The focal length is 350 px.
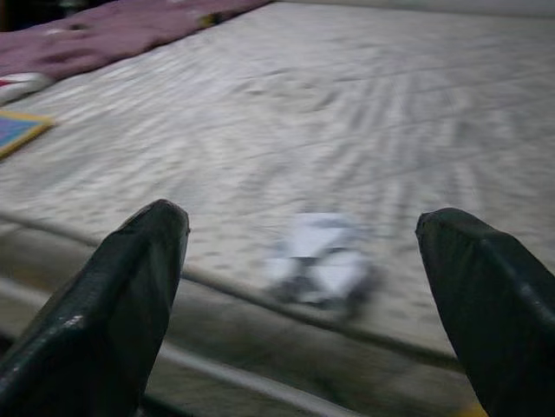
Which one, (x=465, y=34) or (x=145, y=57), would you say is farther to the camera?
(x=465, y=34)

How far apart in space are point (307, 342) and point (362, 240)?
0.105 meters

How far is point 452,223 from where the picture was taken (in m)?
0.086

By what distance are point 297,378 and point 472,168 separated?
0.312 m

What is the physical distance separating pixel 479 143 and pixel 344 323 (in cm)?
34.5

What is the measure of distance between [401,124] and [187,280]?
14.76 inches

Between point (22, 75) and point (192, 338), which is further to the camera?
point (22, 75)

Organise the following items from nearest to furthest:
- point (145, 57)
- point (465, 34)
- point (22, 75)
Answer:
point (22, 75)
point (145, 57)
point (465, 34)

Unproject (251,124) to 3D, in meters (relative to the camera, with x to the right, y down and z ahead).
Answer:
(-0.036, -0.117, 0.505)

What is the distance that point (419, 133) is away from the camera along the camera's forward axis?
18.92 inches

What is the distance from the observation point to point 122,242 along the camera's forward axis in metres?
0.071

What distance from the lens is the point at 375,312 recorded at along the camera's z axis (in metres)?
0.256

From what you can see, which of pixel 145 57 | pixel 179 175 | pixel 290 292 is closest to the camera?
pixel 290 292

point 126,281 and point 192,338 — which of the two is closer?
point 126,281

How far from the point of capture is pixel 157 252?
0.076 meters

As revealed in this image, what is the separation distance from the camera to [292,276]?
25.2cm

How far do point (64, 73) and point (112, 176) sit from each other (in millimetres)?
411

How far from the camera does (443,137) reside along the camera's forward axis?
1.549 ft

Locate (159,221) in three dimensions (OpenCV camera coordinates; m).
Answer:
(-0.027, 0.003, 0.083)

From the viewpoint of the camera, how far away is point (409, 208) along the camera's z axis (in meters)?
0.350

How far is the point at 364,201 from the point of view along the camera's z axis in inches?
14.08

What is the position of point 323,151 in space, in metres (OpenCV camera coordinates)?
(0.058, -0.069, 0.440)

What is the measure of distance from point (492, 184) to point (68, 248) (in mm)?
435
